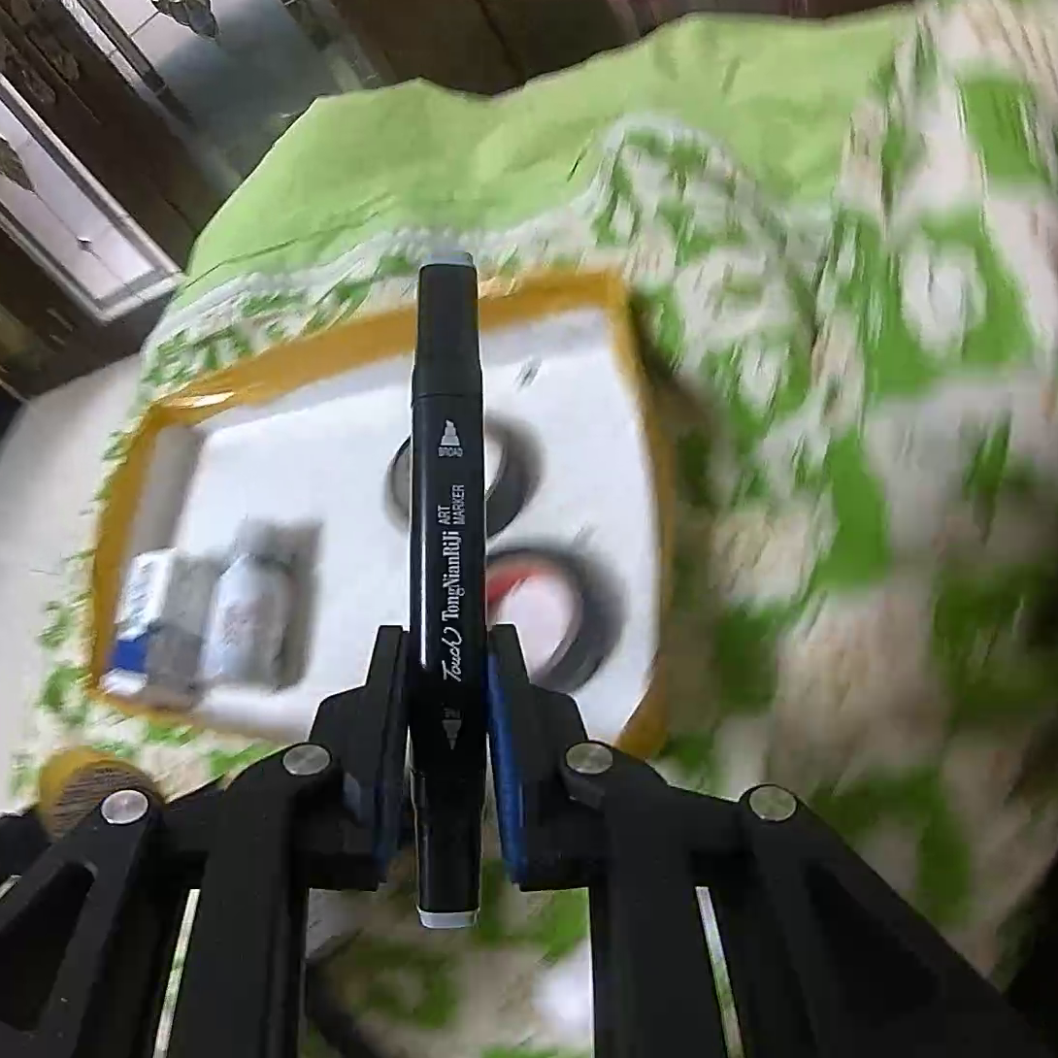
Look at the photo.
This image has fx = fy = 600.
Prompt: I'm curious how wide the black art marker is. [cm] Leave out the unit.
Response: 1.4

Prompt: Tell me how far into the scene the white bottle sits, measured from the camera. [cm] Leave out the unit.
Response: 25.0

Prompt: what's the real distance the white bottle at pixel (252, 597) to the black art marker at pixel (446, 703)
[cm] Leave out the unit.
Response: 16.7

Prompt: Looking at this photo, what's the depth of the black art marker in cm? Leave out the unit.
Response: 10.7

